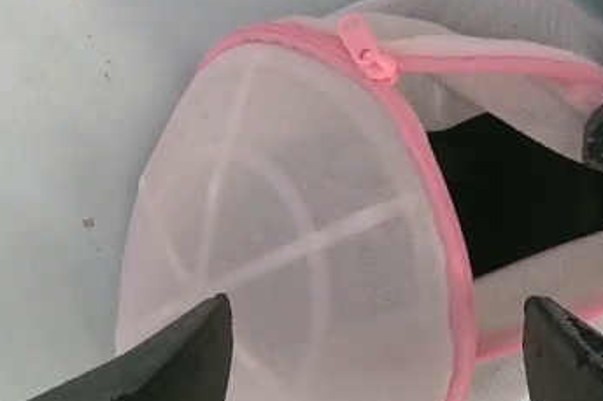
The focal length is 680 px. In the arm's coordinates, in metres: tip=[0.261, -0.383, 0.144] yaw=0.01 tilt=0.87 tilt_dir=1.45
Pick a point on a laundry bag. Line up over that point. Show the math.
Laundry bag: pixel (367, 174)
Where the gripper would land: (362, 293)
Error right in the picture ≈ 0.001 m
Error up in the picture ≈ 0.031 m
Picture right, in the arm's axes = (cos(yaw), sin(yaw)) = (cos(0.01), sin(0.01)) = (1.000, 0.010)
Picture up, in the arm's axes = (-sin(yaw), cos(yaw)) = (-0.010, 1.000)
Move = error right × picture right + error up × picture up = 0.001 × (1.000, 0.010) + 0.031 × (-0.010, 1.000) = (0.001, 0.031) m
Target = tip + move = (0.261, -0.383) + (0.001, 0.031) = (0.262, -0.352) m
Distance to move = √(0.001² + 0.031²) = 0.031 m
Lined up already (within 0.02 m)? 0.031 ≥ 0.02, so no
